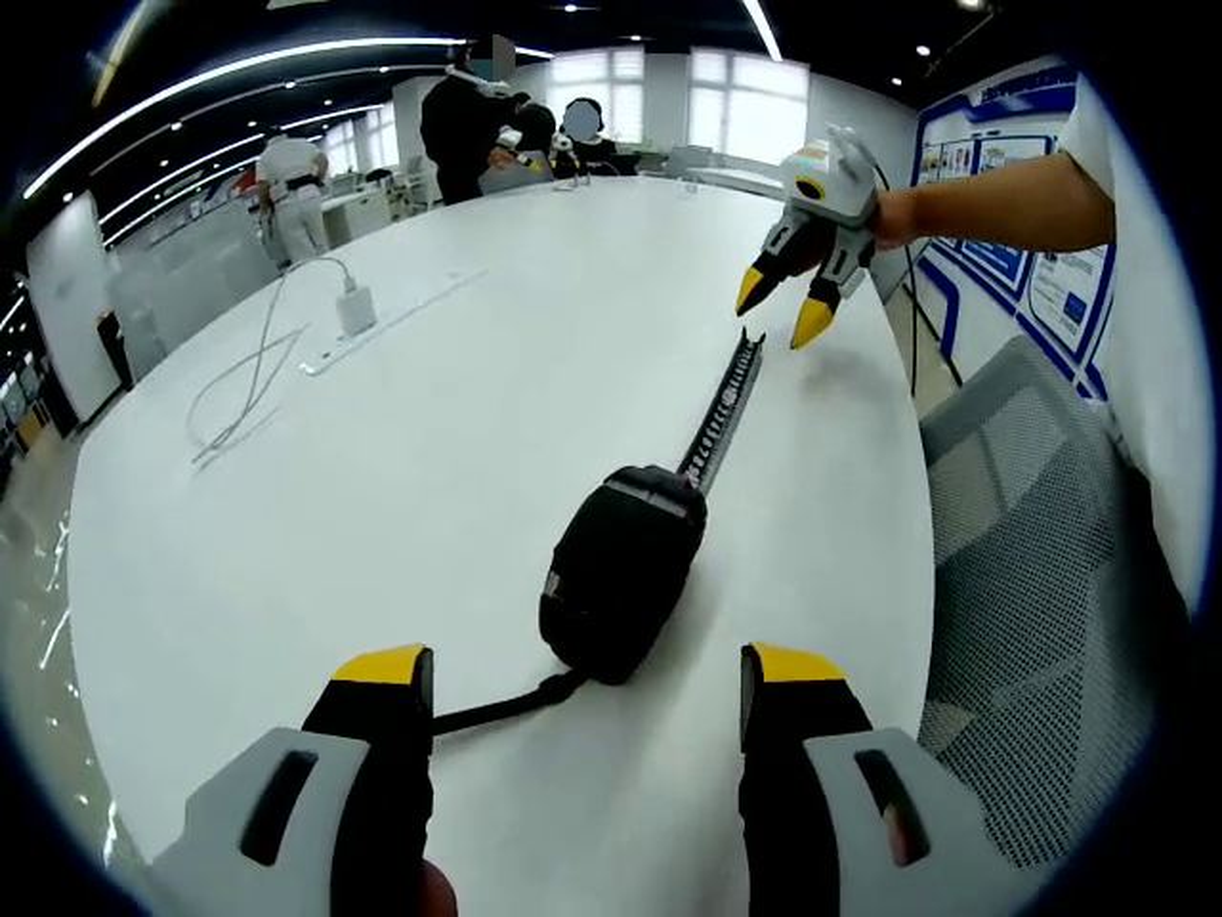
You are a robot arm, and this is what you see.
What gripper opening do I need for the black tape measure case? 4.5 centimeters
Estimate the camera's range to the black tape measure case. 12.9 centimeters
